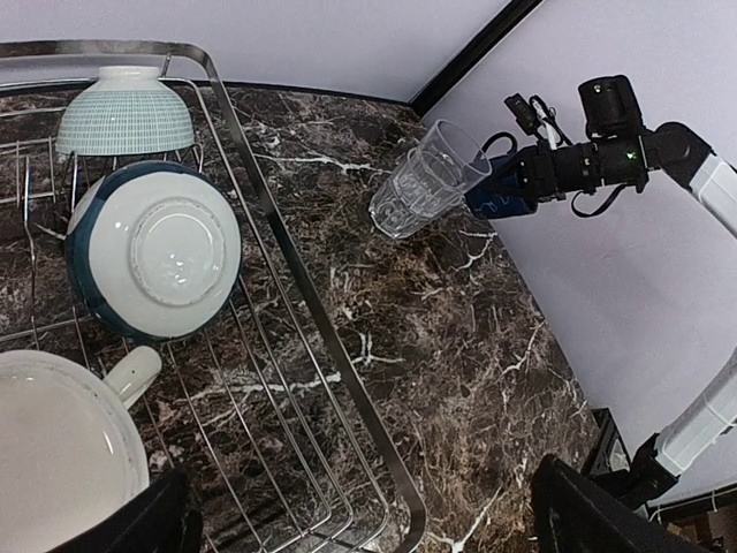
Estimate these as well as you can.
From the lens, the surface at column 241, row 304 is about 12.8 inches away.
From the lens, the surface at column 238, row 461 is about 10.3 inches away.
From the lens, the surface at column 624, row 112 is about 13.7 inches away.
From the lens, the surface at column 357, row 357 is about 14.6 inches away.
